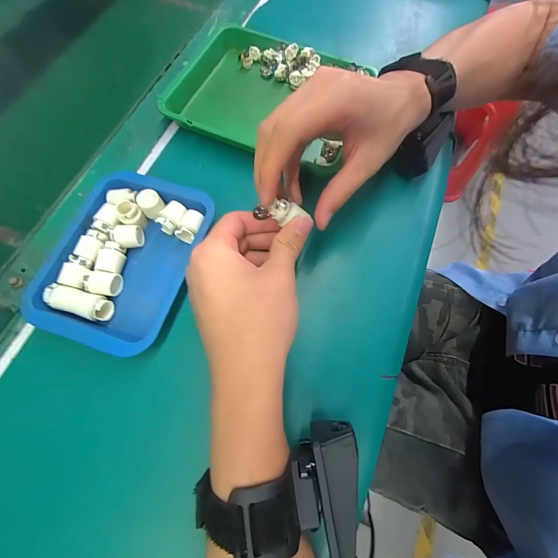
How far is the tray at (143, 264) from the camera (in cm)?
24.7
